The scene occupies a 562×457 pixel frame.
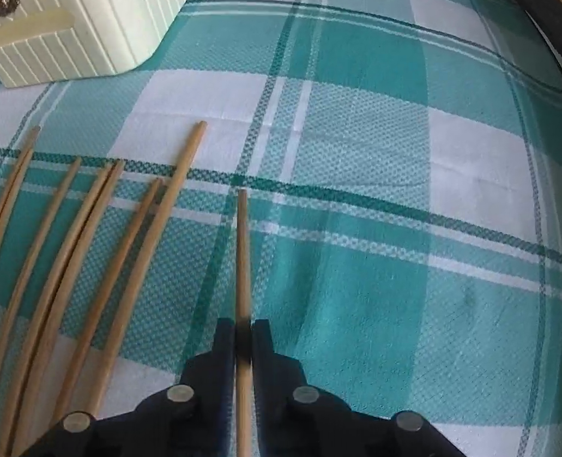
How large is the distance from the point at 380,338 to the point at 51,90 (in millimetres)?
271

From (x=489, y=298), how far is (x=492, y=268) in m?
0.016

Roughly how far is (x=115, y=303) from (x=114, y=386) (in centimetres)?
3.9

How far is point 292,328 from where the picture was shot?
0.453ft

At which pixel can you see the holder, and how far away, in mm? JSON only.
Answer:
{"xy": [73, 4], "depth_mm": 134}

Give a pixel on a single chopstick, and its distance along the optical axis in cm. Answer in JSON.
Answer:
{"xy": [243, 255], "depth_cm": 13.6}

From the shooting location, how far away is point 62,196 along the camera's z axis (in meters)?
0.158

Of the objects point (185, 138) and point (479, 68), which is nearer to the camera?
point (185, 138)

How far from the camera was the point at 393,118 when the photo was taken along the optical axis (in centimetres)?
18.2

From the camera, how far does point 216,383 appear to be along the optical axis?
0.075 m

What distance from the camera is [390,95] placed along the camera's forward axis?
0.620 ft

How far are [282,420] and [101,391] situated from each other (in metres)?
0.103

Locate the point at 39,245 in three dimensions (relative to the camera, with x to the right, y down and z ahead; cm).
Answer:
(-13.0, 0.8, 14.7)

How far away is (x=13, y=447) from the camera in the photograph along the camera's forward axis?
0.336 feet

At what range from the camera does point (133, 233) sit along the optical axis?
151mm

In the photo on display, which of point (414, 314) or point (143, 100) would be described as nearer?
point (414, 314)

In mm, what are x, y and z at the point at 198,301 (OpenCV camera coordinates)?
(-36, 32, 142)

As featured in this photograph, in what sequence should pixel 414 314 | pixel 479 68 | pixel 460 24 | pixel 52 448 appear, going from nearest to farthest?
pixel 52 448 → pixel 414 314 → pixel 479 68 → pixel 460 24

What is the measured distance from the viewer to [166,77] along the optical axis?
194 mm
